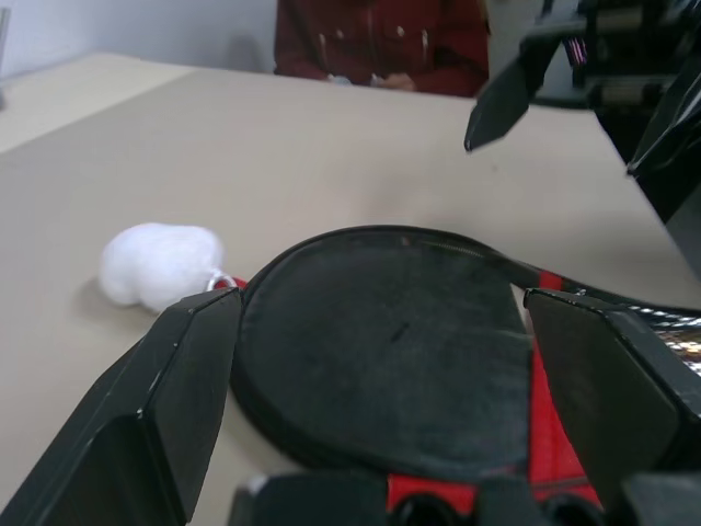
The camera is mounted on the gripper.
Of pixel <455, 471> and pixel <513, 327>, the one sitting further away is pixel <513, 327>.
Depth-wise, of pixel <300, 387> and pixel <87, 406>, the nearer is pixel <87, 406>.
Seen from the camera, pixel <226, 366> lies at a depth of 3.6 inches.
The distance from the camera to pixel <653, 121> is 6.5 inches.
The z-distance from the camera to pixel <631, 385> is 2.7 inches.
